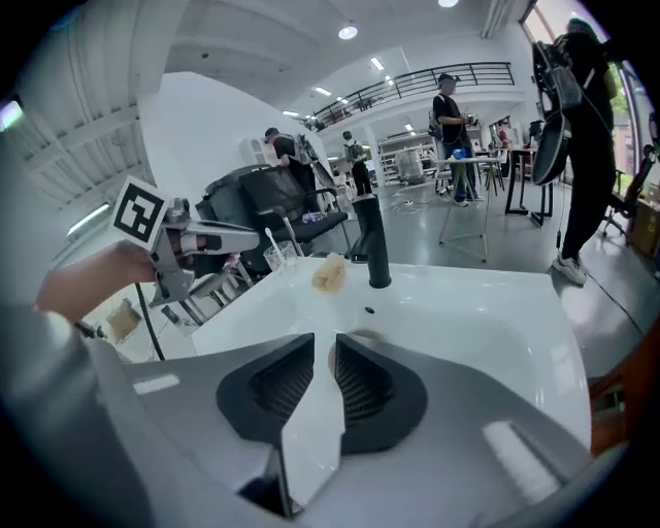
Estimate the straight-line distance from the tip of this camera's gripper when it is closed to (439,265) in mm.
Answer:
1179

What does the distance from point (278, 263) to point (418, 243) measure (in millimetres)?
1279

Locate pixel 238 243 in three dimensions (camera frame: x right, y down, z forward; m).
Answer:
(-0.119, -0.020, 0.193)

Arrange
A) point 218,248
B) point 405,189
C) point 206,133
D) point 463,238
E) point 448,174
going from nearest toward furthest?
point 218,248 < point 463,238 < point 206,133 < point 448,174 < point 405,189

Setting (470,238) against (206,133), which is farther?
(206,133)

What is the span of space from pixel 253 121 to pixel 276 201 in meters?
2.62

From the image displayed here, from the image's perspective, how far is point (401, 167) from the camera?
4.13m

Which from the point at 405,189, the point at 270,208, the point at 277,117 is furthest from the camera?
the point at 405,189

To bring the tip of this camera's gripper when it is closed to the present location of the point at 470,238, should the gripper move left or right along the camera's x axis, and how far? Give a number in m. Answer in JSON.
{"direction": "right", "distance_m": 1.270}

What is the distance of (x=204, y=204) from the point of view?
53.96 inches

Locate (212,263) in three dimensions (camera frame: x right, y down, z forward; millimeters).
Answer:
(-169, 8, 200)

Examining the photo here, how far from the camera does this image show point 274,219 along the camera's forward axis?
3.980 ft

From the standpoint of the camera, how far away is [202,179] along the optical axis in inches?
67.85

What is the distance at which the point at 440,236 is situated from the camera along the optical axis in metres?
1.26

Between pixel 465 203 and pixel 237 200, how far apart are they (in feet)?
9.36

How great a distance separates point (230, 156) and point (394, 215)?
9.188ft

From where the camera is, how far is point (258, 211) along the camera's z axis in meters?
1.06

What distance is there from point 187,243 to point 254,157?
2906 millimetres

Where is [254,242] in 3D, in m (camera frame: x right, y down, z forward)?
(-0.104, -0.022, 0.210)

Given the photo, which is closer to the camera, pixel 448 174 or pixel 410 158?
pixel 448 174

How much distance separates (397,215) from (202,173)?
9.465 ft

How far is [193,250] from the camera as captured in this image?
0.16 m

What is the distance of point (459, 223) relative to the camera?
135.8 cm

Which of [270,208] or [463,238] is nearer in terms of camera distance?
[270,208]

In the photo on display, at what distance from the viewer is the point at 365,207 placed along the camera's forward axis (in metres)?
0.24

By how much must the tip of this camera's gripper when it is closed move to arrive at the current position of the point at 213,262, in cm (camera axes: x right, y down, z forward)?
(-16.1, -4.7, 9.5)
